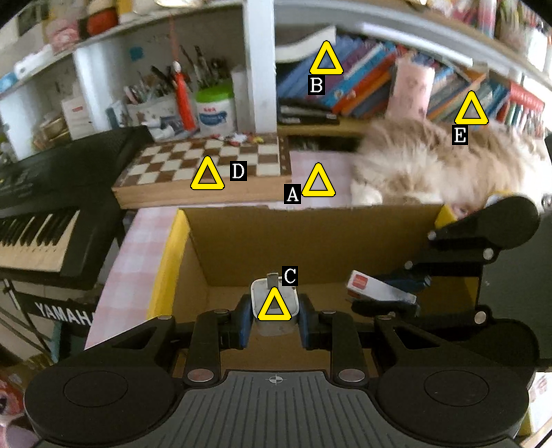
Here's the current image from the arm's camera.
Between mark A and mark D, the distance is 0.180 m.
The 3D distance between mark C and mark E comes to 0.683 m.
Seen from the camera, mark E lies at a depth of 0.447 m.
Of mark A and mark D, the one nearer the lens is mark D.
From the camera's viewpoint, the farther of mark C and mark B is mark B.
